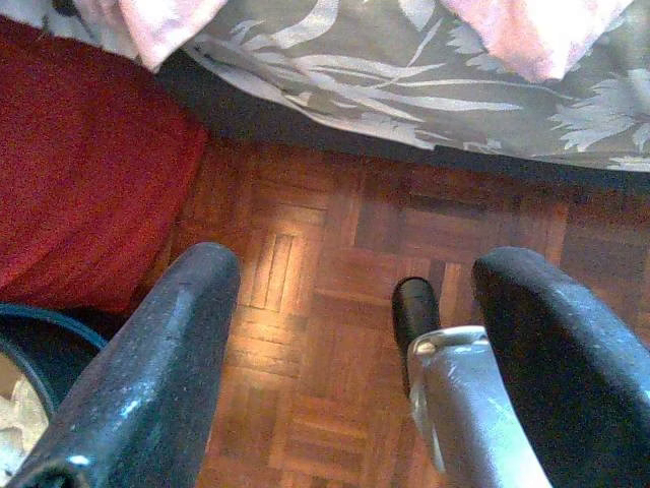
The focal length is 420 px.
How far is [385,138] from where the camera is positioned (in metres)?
0.477

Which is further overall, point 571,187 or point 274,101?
point 571,187

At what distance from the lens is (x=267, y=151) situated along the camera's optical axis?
67.6 cm

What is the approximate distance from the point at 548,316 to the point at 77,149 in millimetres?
516

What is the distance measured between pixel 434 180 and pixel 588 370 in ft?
2.017

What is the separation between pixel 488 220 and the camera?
2.107 ft

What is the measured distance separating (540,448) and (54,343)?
50.0cm

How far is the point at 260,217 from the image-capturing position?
67.6 cm

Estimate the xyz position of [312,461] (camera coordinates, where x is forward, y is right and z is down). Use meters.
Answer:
(0.657, -0.021, 0.351)

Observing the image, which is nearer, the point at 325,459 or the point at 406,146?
the point at 406,146

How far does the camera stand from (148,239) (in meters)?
0.623

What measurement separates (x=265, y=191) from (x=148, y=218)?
0.183 metres

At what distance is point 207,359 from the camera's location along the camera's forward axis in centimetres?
7.5

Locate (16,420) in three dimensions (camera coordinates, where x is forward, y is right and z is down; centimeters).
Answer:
(53.3, -40.0, 23.1)

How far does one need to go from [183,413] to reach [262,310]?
2.032ft

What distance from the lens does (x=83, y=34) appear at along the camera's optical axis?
1.080 ft

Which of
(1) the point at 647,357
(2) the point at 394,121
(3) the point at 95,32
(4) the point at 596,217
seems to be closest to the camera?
(1) the point at 647,357

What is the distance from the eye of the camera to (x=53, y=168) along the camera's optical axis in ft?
1.451

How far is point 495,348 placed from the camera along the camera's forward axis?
9.3 centimetres

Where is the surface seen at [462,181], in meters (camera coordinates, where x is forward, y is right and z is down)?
(0.647, 0.217, -0.097)

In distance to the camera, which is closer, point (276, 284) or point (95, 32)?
point (95, 32)

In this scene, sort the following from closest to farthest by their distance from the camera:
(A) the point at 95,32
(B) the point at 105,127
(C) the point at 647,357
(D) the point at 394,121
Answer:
1. (C) the point at 647,357
2. (A) the point at 95,32
3. (D) the point at 394,121
4. (B) the point at 105,127

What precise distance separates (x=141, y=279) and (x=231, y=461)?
1.086ft
